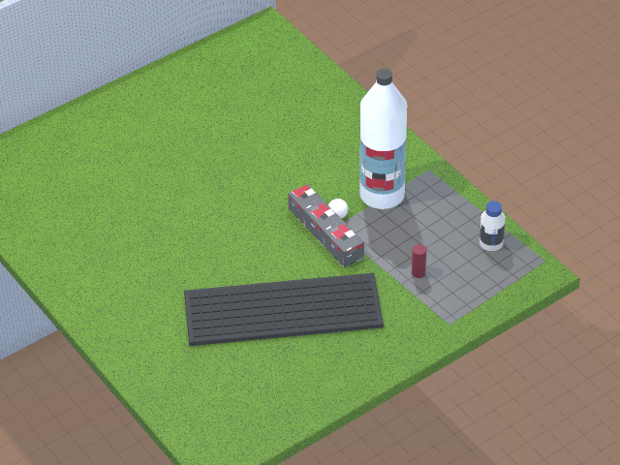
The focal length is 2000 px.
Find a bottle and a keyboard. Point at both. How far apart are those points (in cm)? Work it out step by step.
Bottle: at (383, 143), depth ≈ 376.7 cm
Keyboard: at (282, 309), depth ≈ 369.1 cm
Difference in the image plane ≈ 36.2 cm
Depth difference = 376.7 - 369.1 = 7.6 cm
Straight-line distance = √(difference in the image plane² + depth difference²) = √(36.2² + 7.6²) = 37.0 cm
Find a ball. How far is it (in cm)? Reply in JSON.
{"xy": [339, 207], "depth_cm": 384.6}
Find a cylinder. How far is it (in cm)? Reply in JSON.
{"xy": [418, 261], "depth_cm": 372.9}
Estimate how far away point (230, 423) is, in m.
3.527
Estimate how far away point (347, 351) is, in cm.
364.1
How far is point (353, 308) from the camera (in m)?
3.690
